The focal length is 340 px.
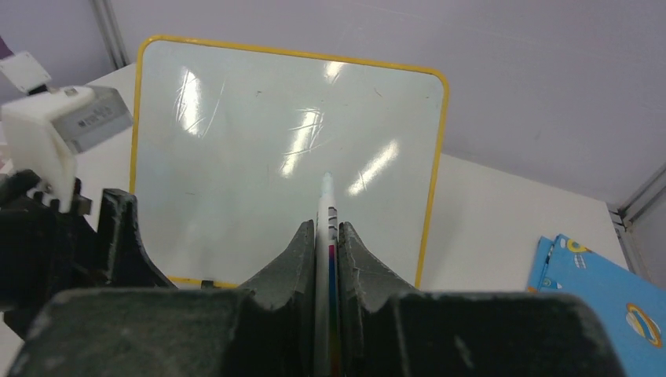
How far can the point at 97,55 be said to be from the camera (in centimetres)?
82.0

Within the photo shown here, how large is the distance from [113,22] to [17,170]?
2.603 feet

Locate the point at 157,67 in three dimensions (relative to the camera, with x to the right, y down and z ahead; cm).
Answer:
(-19.2, -13.5, 37.2)

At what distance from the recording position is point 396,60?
633 millimetres

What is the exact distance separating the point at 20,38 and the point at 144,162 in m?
0.554

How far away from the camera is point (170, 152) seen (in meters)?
0.391

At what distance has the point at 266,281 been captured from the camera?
3.22 inches

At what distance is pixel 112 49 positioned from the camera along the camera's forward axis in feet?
2.745

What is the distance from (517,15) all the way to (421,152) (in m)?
0.338

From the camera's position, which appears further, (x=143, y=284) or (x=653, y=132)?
(x=653, y=132)

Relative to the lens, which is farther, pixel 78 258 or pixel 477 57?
pixel 477 57

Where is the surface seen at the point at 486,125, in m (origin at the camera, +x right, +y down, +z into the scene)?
(0.298, -0.124, 0.649)

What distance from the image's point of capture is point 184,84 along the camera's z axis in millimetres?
377

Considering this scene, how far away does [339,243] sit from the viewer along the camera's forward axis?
137 mm

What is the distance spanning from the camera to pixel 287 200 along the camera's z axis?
0.380 metres

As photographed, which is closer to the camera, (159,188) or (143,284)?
(143,284)

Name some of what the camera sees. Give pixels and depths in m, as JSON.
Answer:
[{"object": "marker", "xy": [326, 197], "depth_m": 0.172}]

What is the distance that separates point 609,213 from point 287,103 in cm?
65.0
